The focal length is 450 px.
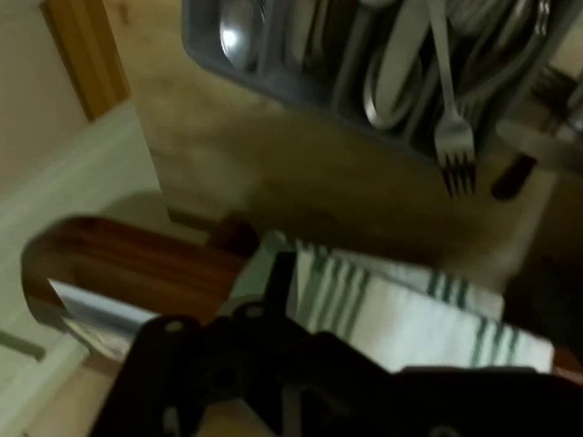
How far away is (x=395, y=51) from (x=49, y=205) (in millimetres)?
630

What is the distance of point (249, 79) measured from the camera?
36.2 cm

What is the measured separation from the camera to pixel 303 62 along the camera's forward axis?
36.5 centimetres

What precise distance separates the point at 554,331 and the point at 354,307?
19.6 centimetres

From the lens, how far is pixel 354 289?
328 millimetres

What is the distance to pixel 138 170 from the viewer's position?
2.605ft

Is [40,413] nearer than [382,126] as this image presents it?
No

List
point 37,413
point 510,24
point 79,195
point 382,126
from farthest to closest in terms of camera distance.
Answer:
1. point 79,195
2. point 37,413
3. point 382,126
4. point 510,24

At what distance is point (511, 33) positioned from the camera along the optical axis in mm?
284

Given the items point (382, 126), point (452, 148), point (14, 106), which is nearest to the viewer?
point (452, 148)

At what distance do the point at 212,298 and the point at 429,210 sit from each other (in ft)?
0.718

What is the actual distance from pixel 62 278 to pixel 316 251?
0.869ft

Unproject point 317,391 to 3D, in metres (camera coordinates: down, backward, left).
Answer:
(0.033, -0.086, -0.005)

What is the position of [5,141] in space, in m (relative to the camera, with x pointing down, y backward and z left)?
(-0.270, -1.654, 0.993)

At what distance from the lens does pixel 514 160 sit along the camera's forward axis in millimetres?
358

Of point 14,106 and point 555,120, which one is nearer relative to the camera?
point 555,120

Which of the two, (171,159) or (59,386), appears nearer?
(171,159)

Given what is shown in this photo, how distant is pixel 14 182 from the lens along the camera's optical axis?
2.533ft

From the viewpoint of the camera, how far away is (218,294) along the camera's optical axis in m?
0.374

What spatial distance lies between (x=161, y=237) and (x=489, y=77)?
0.297 metres

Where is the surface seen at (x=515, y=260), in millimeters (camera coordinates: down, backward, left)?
(41, -419, -219)

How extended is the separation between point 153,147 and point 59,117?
1.546 m

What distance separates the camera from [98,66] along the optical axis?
176.1 centimetres
